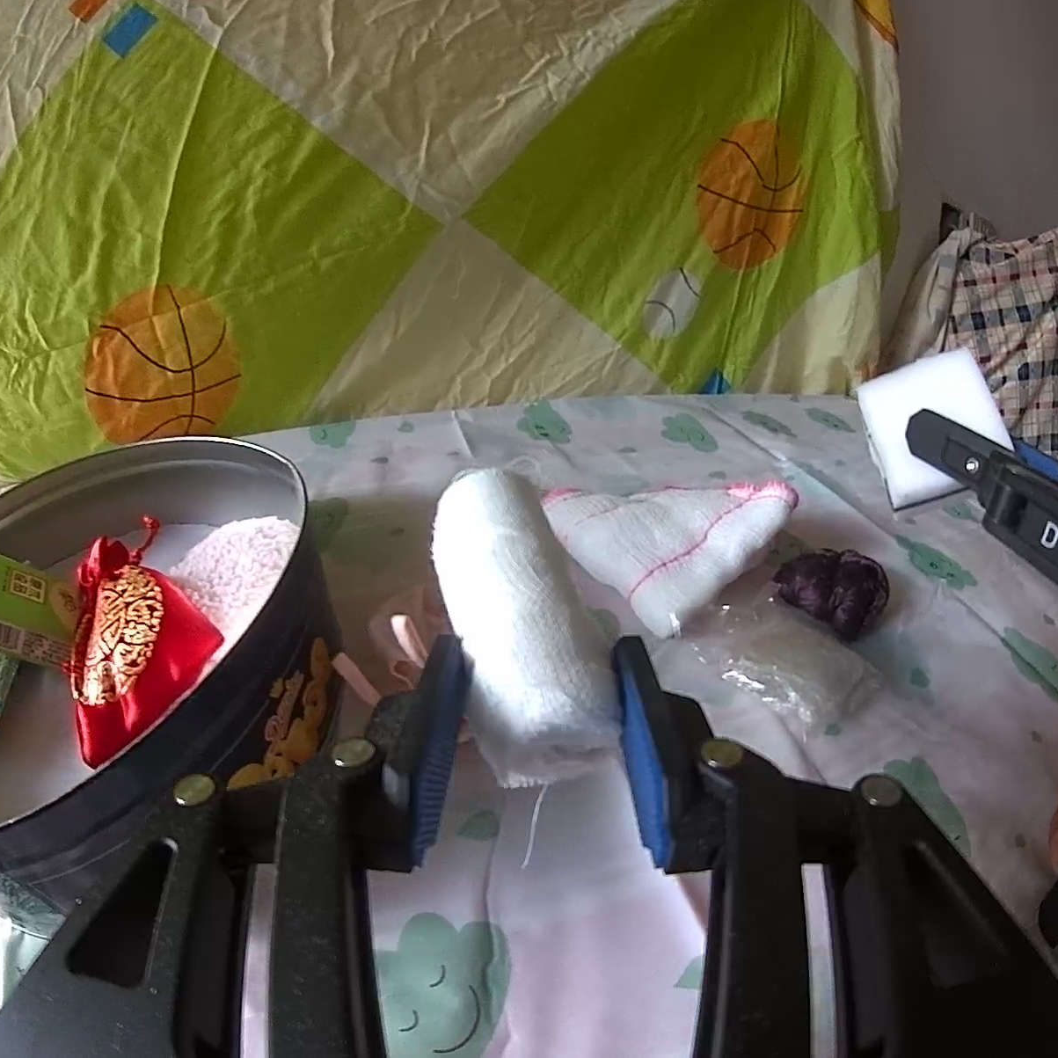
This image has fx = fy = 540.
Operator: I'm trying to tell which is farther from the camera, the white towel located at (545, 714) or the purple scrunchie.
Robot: the purple scrunchie
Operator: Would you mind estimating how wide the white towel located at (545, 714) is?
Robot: around 2.8 cm
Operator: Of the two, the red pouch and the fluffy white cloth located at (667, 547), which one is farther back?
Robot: the fluffy white cloth
